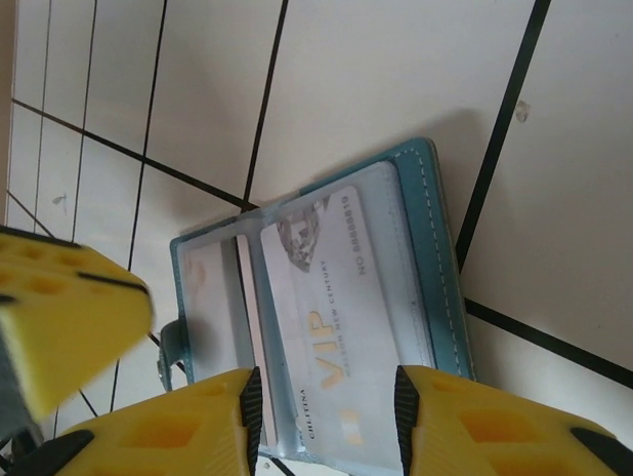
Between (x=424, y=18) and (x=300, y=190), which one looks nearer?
(x=424, y=18)

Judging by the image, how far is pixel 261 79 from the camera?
0.175 m

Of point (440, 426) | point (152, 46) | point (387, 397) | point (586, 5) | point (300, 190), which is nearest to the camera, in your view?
point (440, 426)

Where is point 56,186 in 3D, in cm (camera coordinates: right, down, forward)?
(-22.4, -4.5, 34.7)

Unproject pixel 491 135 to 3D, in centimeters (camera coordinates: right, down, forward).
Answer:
(4.9, -2.9, 11.3)

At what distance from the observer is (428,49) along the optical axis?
0.410 ft

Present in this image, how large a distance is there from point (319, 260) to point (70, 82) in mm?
299

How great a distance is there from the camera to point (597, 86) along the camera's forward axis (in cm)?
9.7

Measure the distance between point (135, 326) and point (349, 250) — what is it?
0.236 feet

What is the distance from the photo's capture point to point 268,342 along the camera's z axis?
15.8 cm

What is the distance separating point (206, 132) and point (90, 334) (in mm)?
118

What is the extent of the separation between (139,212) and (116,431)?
0.208m

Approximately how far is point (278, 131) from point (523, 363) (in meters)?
0.123

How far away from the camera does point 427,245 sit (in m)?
0.112

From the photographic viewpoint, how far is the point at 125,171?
26.2 cm

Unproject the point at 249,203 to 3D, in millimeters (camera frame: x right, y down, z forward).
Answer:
(-30, -15, 182)

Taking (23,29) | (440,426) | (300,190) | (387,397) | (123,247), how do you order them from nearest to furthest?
(440,426) → (387,397) → (300,190) → (123,247) → (23,29)

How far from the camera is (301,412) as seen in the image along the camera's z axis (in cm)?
15.2

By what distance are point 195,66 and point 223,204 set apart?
0.248 ft

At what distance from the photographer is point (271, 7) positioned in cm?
17.0

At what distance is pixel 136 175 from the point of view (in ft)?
0.828

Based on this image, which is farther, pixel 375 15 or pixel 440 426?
pixel 375 15
